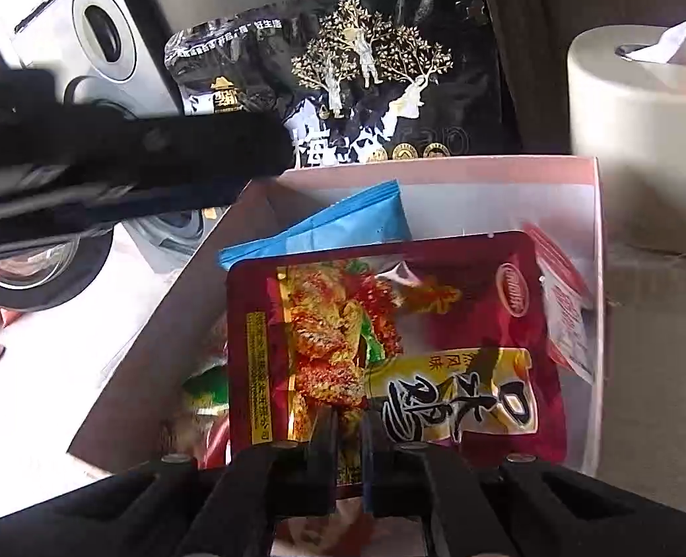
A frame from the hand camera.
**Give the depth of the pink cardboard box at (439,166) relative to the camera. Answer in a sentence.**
It's about 24 cm away.

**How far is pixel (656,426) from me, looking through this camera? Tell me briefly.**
Roughly 17 cm from the viewpoint.

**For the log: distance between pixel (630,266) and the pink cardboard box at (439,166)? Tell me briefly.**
Straight line: 12 cm.

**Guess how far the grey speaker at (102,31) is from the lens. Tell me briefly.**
65 cm.

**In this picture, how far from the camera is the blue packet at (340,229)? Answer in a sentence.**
It's 22 cm away.

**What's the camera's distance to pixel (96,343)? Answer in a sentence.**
That's 129 cm.

